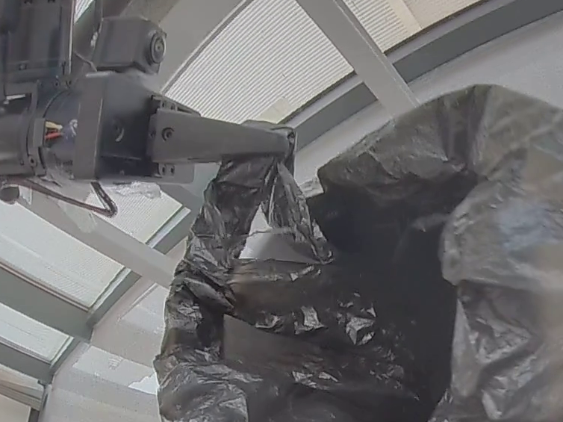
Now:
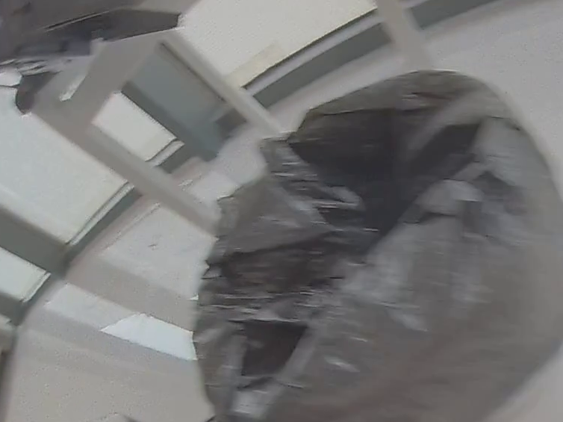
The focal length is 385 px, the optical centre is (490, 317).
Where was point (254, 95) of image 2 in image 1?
hidden
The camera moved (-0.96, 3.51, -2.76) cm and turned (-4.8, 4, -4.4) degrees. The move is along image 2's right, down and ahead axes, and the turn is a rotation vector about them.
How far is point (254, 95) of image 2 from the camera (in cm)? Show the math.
Match in image 1: hidden, so can't triangulate
Depth by eye ≈ 79.9 cm
